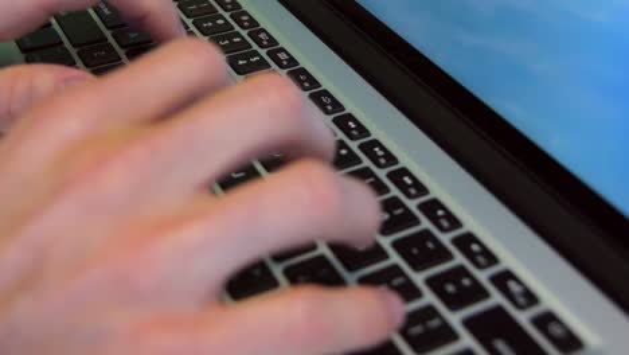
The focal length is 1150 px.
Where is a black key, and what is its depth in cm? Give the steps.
Pixel: (457, 288)
Edges: (426, 280), (488, 296)
Apparent span = sqrt((488 - 426)**2 + (296 - 280)**2) = 64 px
Physical span ~ 2.0 cm
Distance = focal length * physical span / apparent span = 1150 * 2.0 / 64 = 35.9 cm
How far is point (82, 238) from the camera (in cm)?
32.5
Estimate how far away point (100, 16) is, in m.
0.491
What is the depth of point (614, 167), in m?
0.384
